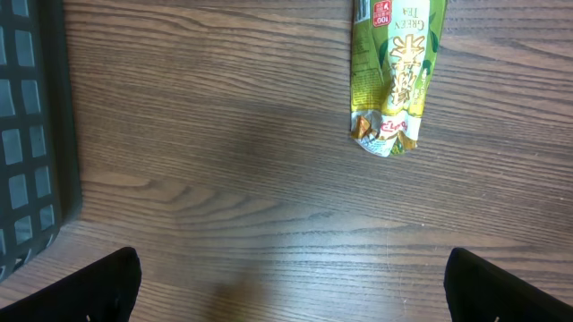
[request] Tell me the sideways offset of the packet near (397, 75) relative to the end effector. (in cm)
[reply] 7.4 cm to the right
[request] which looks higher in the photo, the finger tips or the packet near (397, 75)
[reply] the packet near (397, 75)
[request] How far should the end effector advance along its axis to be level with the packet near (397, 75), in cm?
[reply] approximately 13.0 cm
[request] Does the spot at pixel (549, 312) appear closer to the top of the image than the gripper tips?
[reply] no
